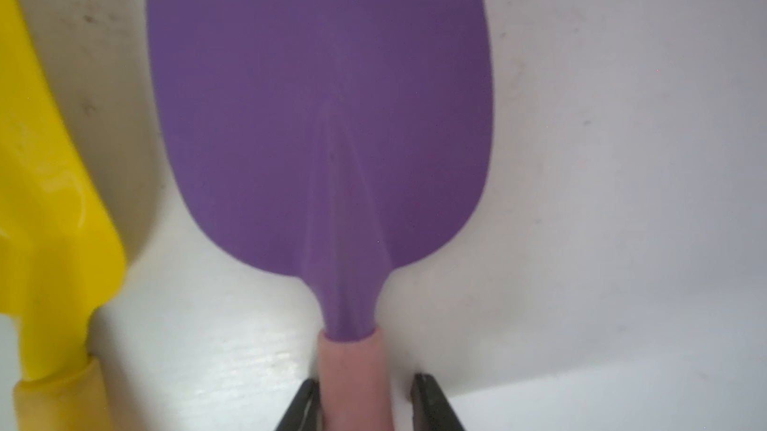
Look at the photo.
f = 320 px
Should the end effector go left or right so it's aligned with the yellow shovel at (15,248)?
Left, no doubt.
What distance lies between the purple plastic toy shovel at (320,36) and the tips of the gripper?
roughly 3.6 in
